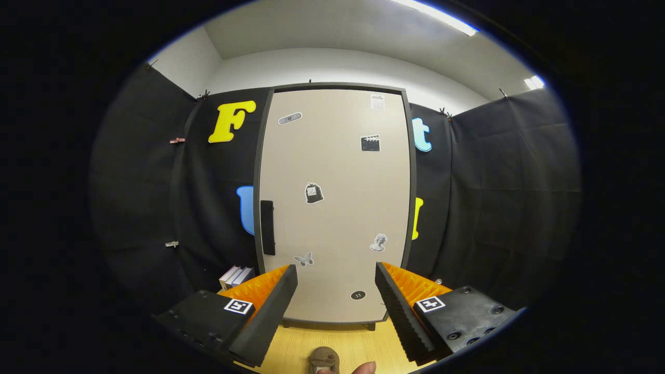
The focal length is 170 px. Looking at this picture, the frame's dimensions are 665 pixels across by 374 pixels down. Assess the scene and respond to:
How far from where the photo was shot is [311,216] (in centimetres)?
40.4

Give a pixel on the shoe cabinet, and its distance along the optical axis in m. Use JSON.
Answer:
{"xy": [335, 208], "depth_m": 0.405}

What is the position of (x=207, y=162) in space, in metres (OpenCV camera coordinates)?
(-0.764, -0.214, 0.779)

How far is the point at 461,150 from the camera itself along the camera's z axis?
0.93 meters

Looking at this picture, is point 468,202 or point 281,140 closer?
point 281,140

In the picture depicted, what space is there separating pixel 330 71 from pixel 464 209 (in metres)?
1.46

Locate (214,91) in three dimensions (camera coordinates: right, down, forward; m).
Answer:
(-0.935, -0.907, 0.804)

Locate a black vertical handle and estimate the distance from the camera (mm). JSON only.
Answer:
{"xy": [267, 227], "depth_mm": 398}

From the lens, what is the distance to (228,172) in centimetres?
80.6

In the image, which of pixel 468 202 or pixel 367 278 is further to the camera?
pixel 468 202

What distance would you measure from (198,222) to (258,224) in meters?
0.74

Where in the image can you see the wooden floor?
[363,345]

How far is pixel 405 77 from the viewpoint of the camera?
40.23 inches

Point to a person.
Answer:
(363,368)

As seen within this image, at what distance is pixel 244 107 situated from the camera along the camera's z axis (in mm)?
795

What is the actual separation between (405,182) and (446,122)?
43.26 inches

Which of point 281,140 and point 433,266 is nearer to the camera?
point 281,140

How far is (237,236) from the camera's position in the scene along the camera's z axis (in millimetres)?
815

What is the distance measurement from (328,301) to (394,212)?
1.158 ft

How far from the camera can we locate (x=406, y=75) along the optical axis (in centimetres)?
102.2

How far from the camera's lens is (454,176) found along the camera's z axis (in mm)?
1004

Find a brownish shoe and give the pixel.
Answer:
(324,359)
